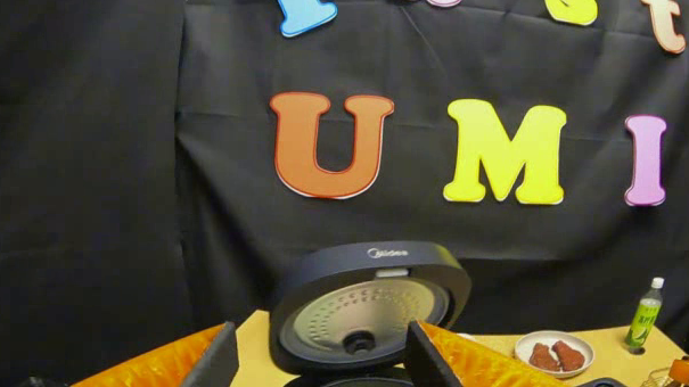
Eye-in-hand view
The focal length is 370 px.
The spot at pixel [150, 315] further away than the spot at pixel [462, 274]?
yes

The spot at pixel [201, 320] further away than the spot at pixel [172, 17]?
yes

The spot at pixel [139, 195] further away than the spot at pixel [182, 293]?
no

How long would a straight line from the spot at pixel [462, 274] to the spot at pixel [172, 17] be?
101.7 cm

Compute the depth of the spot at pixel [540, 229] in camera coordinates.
88.9 cm

